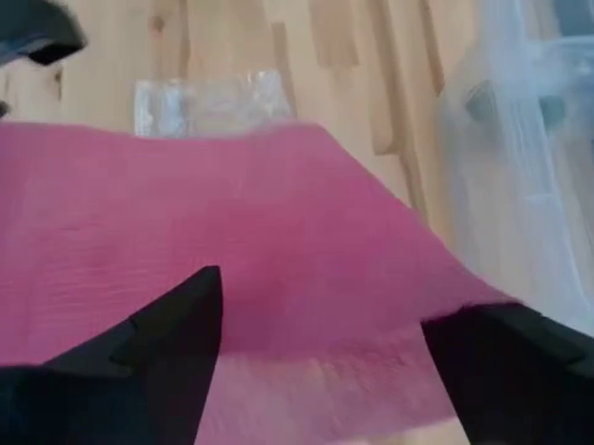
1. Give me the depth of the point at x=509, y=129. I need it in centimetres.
~25.9 cm
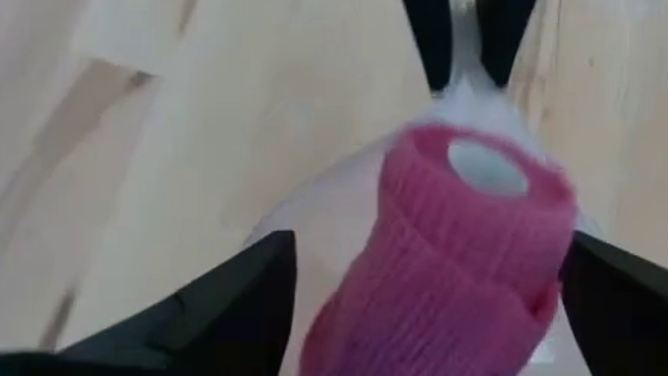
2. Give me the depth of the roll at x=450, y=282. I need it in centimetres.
~8.2 cm
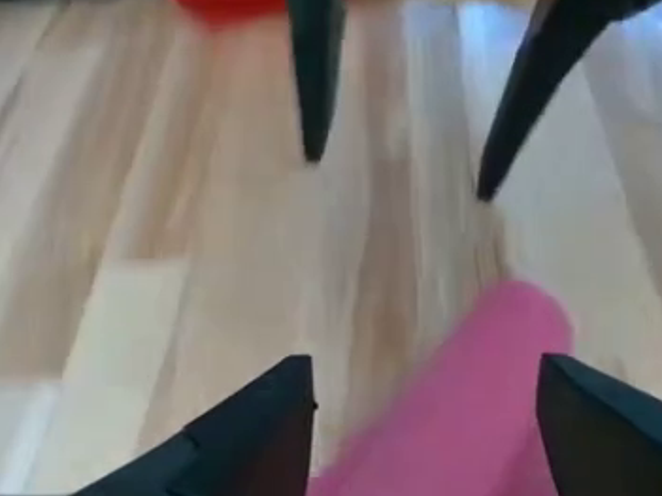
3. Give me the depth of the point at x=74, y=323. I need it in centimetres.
~24.8 cm
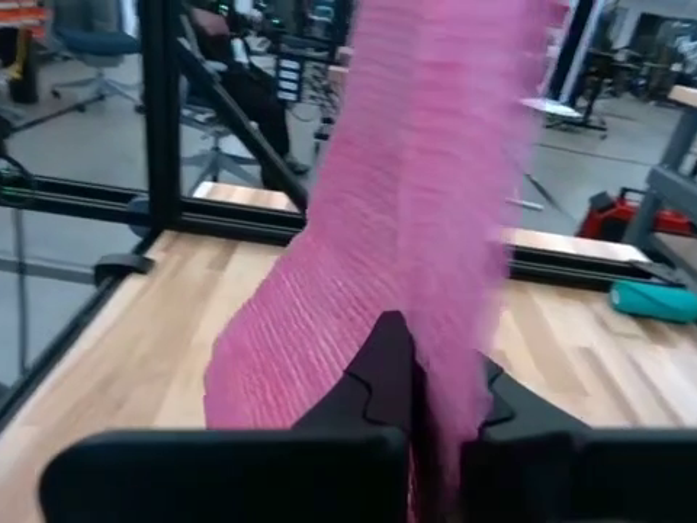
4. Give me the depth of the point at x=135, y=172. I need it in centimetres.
~272.3 cm
